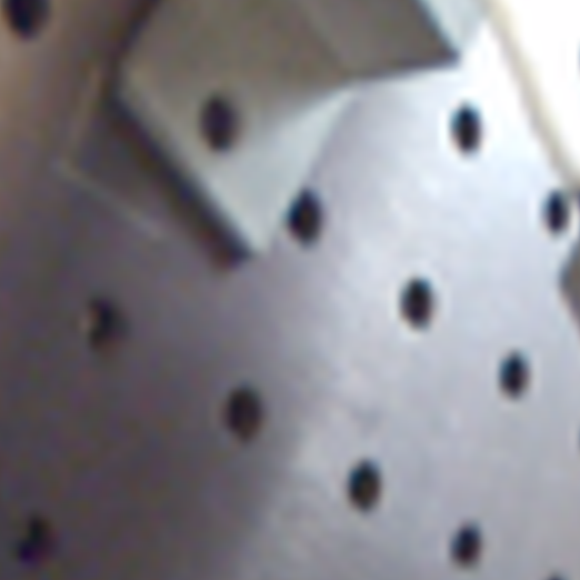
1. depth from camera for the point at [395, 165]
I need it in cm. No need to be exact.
I'd estimate 17 centimeters.
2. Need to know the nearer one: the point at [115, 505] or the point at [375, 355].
The point at [115, 505] is closer to the camera.
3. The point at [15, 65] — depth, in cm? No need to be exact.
Depth: 14 centimeters.
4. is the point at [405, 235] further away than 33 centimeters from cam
no
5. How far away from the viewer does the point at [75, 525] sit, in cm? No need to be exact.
I'd say 14 centimeters.
